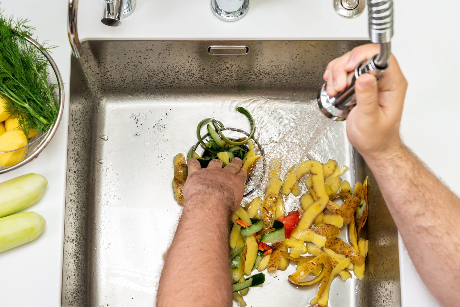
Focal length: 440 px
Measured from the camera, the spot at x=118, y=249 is 30 inches away.
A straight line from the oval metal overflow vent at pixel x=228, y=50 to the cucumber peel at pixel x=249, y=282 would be 15 inches long.
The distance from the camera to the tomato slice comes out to 29 inches.
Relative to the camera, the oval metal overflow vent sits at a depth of 28 inches.
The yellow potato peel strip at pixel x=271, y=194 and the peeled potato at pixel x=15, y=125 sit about 16 inches from each other.
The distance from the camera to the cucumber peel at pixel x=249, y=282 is 28 inches.
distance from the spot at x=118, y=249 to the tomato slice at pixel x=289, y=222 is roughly 12 inches
